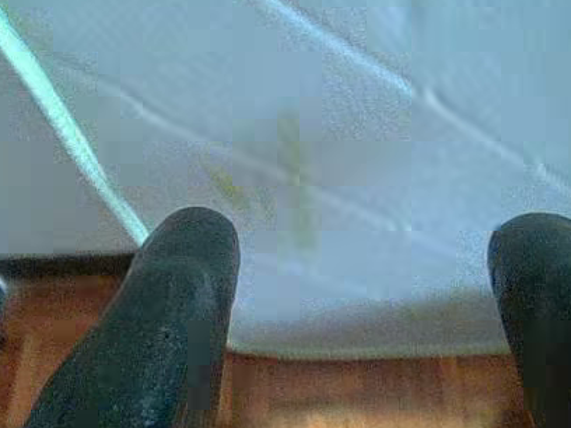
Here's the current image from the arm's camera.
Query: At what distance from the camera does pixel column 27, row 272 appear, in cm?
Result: Looks like 86 cm.
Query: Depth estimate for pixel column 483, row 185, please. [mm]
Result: Somewhere near 366 mm.
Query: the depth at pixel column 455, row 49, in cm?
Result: I'd estimate 26 cm.
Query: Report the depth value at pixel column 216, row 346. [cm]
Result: I'd estimate 8 cm.
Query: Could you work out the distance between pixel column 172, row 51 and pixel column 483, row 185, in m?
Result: Straight line: 0.22 m.
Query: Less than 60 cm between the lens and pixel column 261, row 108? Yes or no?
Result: Yes.
